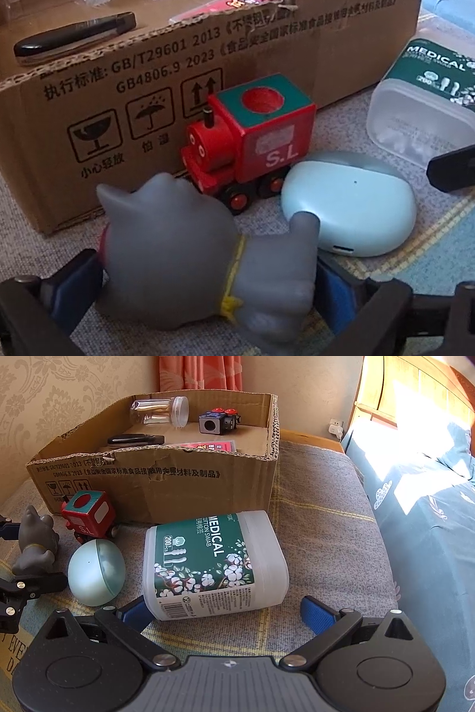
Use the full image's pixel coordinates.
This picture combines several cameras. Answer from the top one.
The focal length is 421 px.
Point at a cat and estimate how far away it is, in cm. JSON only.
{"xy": [202, 258], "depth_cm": 12.4}
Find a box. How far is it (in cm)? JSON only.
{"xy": [151, 94], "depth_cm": 15.9}
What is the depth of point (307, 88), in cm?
20.7
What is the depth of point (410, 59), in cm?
19.7
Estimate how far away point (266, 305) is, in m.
0.116
